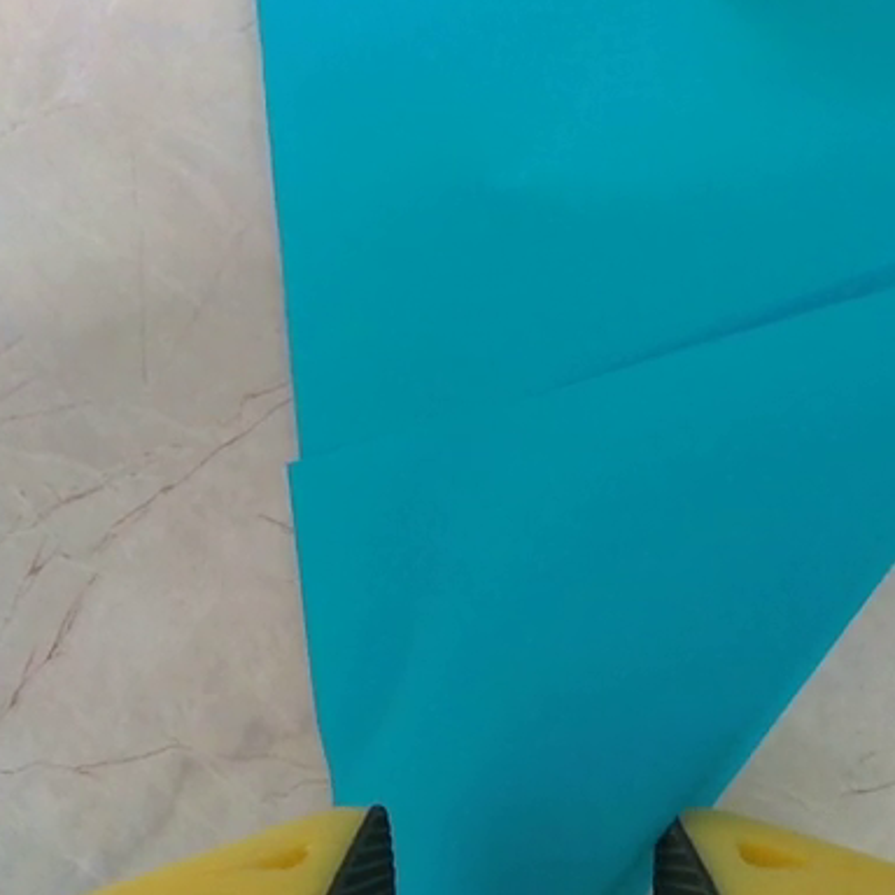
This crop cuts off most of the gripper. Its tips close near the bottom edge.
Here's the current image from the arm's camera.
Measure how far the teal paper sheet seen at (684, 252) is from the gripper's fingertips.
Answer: approx 78 mm
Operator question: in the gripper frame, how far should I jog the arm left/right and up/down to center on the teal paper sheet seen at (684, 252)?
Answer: right 22 mm, up 50 mm
